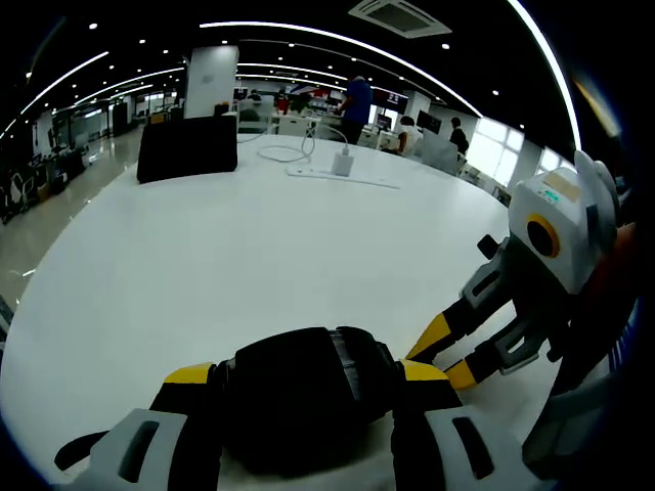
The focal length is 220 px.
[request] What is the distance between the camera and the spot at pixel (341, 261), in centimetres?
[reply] 23.9
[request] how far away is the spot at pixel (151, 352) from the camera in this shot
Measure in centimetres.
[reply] 11.8
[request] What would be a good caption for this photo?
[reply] A gripper with yellow-tipped fingers holds a dark object over a white table in a busy office.
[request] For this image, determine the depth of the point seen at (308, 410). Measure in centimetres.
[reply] 6.1
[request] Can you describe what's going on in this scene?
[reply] A gripper in the foreground holds a dark object above a white table, while a second gripper with yellow-tipped fingers reaches in from the right. A black boxy item, a white power strip and a charging cable sit toward the far side of the table. Behind it, several people are working or standing in an office with a dark ceiling and bright strip lights.
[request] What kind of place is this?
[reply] A large open-plan office
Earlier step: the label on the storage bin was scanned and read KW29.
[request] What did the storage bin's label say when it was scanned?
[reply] The storage bin's label read KW29.
